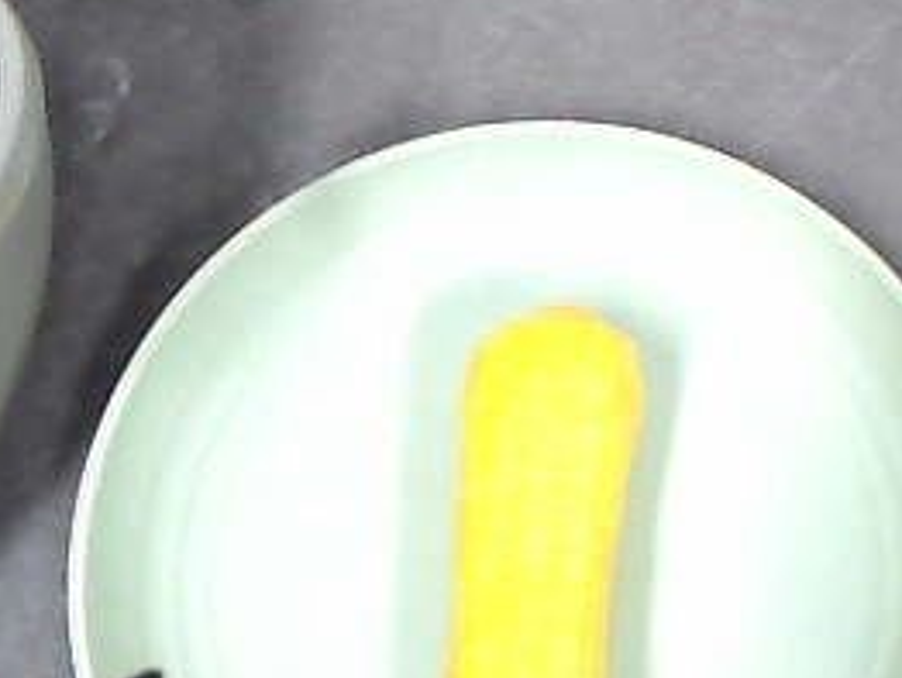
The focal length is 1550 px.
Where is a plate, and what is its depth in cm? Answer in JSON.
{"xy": [852, 449], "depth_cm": 35.5}
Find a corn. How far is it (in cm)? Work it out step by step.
Position in the image: (535, 628)
Opposite edges: (449, 626), (607, 638)
Apparent span = √((607 − 449)² + (638 − 626)²) = 158 px
Actual span ≈ 3.2 cm
Distance from the camera = focal length × actual span / apparent span = 1550 × 3.2 / 158 = 31.4 cm
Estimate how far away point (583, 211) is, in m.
0.37
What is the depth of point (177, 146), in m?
0.39
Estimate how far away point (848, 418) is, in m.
0.36
